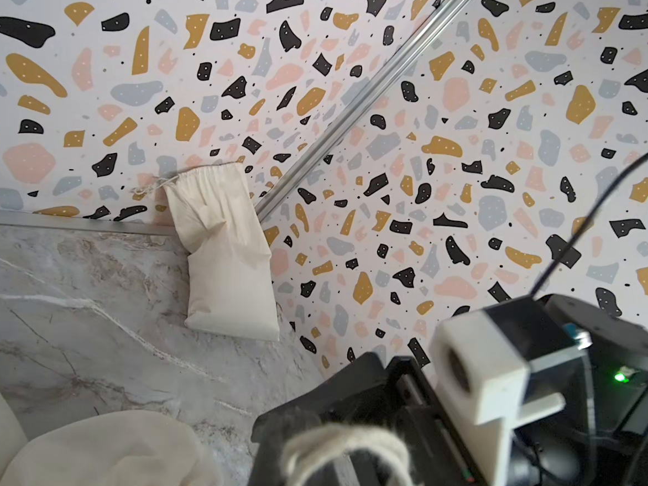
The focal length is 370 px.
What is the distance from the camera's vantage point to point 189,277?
2.014 ft

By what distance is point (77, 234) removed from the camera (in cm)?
48.5

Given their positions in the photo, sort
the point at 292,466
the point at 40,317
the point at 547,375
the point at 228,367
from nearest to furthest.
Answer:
the point at 292,466 → the point at 547,375 → the point at 40,317 → the point at 228,367

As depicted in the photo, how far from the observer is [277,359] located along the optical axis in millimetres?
673

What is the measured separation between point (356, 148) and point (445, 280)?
0.316 meters

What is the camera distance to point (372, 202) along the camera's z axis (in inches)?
31.66

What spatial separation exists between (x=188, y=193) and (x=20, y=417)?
1.217ft

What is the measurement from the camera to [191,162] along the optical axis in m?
0.608

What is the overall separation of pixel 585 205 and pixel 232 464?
685 millimetres

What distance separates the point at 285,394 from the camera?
2.068 ft

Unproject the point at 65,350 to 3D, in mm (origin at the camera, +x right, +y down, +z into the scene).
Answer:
(-276, 106, 379)

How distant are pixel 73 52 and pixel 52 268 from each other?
0.233 meters

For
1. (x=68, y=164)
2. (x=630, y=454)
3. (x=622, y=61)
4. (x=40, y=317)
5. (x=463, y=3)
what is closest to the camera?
(x=630, y=454)

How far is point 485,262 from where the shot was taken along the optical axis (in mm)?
735

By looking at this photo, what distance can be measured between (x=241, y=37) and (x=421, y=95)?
0.423 meters

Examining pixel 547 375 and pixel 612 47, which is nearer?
pixel 547 375

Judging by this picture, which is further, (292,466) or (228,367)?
(228,367)

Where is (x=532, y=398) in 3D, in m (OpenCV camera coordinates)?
(0.081, 0.056, 0.156)

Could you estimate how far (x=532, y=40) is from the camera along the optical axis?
706mm

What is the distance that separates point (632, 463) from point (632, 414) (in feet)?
0.102

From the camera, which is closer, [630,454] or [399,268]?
[630,454]

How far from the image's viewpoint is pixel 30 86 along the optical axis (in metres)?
0.357

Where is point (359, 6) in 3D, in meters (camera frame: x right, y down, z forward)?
(0.056, -0.359, 0.590)
